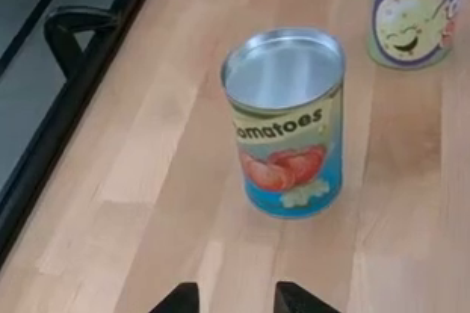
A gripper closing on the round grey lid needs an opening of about 65 mm.
